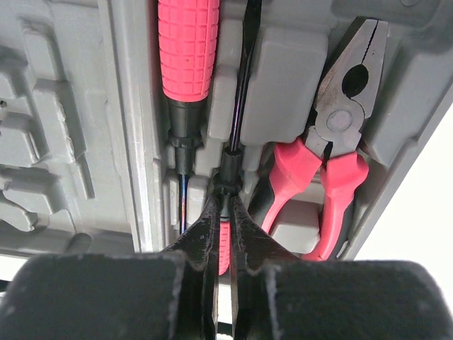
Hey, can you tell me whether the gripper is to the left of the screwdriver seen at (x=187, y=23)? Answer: No
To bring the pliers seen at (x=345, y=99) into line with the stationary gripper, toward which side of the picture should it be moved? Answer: left
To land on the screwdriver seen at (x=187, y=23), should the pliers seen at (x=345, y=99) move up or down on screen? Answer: up
